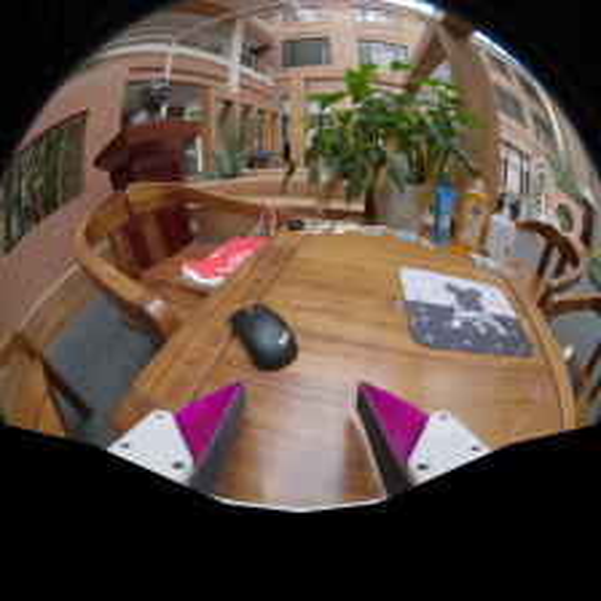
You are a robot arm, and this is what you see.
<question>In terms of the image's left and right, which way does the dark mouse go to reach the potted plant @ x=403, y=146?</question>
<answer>Right</answer>
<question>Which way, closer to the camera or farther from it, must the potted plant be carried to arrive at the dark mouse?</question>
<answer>Closer</answer>
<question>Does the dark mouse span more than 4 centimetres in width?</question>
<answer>Yep</answer>
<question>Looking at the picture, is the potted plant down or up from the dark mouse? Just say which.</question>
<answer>Up</answer>
